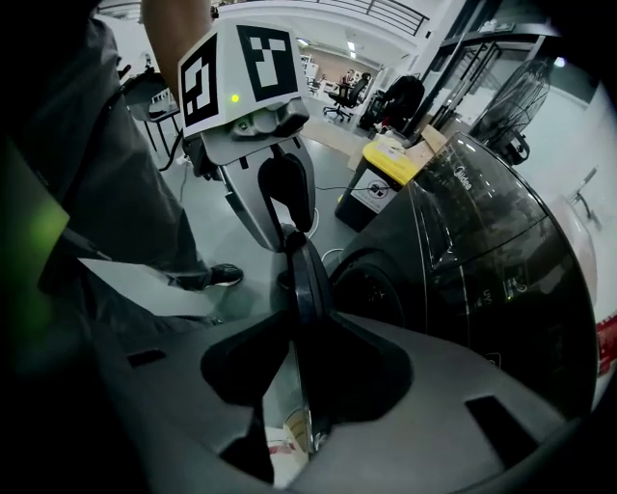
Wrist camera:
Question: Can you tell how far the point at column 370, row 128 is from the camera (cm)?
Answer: 261.8 centimetres

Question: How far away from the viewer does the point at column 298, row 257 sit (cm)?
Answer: 12.5 centimetres

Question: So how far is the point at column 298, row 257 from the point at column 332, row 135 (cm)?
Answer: 243.1 centimetres

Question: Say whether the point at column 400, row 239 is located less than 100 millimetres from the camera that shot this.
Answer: No

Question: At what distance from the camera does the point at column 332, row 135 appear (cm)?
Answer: 188.8 centimetres

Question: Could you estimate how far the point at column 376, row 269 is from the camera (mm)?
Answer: 273 millimetres

